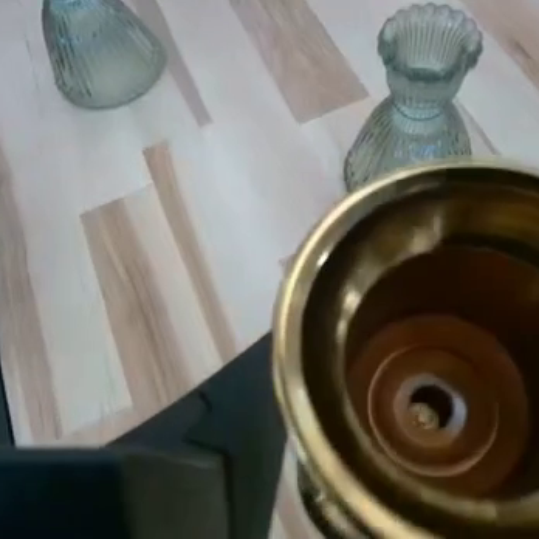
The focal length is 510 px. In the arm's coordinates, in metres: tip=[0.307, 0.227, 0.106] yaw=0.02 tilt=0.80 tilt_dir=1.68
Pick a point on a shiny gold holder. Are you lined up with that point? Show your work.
Shiny gold holder: pixel (502, 374)
Going straight down, the gripper lands at: (372, 348)
Error right in the image ≈ 0.020 m
Error up in the image ≈ -0.011 m
Image right, in the arm's axes = (cos(yaw), sin(yaw)) = (cos(0.02), sin(0.02)) = (1.000, 0.020)
Image up, in the arm's axes = (-sin(yaw), cos(yaw)) = (-0.020, 1.000)
Move = error right · image right + error up · image up = 0.020 · (1.000, 0.020) + (-0.011) · (-0.020, 1.000) = (0.020, -0.011) m
Target = tip + move = (0.307, 0.227) + (0.020, -0.011) = (0.327, 0.216) m
Length of the move = √(0.020² + (-0.011)²) = 0.023 m
Lined up (within 0.02 m)? 0.023 ≥ 0.02, so no
